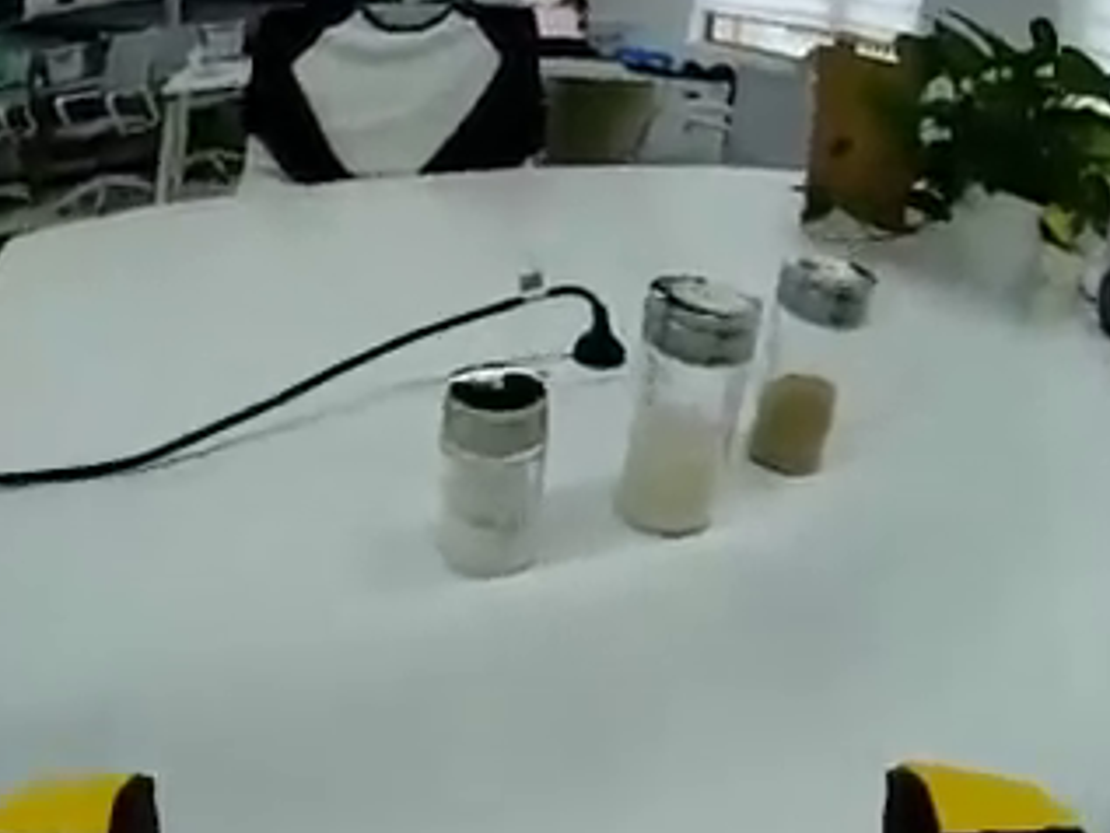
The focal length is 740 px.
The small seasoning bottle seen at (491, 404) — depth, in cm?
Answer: 29.6
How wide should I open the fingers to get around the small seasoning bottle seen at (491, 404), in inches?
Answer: 1.6
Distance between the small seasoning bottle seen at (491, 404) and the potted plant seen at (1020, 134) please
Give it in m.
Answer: 0.809
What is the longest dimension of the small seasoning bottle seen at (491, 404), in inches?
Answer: 3.8
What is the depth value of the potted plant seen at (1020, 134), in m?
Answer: 0.680
